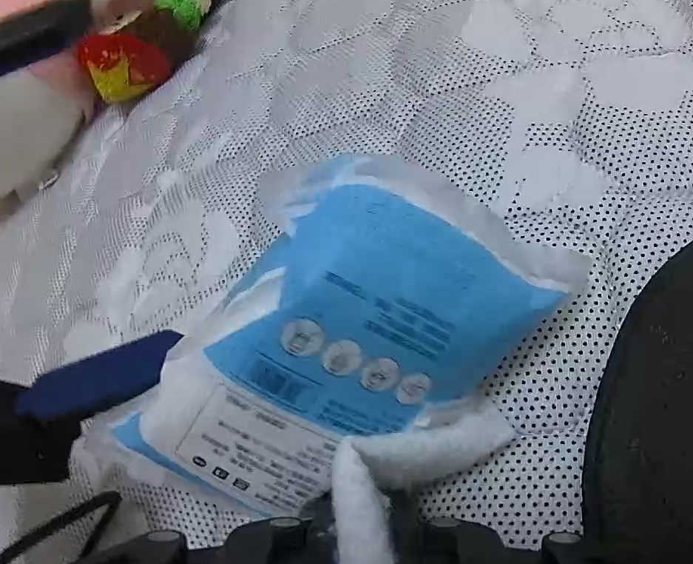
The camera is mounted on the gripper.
How far does point (244,25) lie from the point of view of this shot?
A: 360 mm
B: 1077 mm
C: 1863 mm
D: 623 mm
A
How far is the blue-and-white packet near (356,330) from where the picture was taken?
A: 277 mm
B: 127 mm
B
closer to camera: the quilted mattress near (577,56) or point (101,329)?
A: point (101,329)
B: the quilted mattress near (577,56)
B
Which object lies further away from the lens, point (147,306) or point (614,311)?
A: point (147,306)
B: point (614,311)
A
Tell me the distance from the camera to point (46,328).
A: 485 mm
B: 294 mm
C: 800 mm
D: 178 mm
B
Work out how far the blue-and-white packet near (356,330) is from point (147,306).
A: 87 mm
B: 157 mm
C: 285 mm
D: 518 mm
B
Which object has the greater depth, point (680,42) or point (105,348)?
A: point (105,348)
B: point (680,42)
A
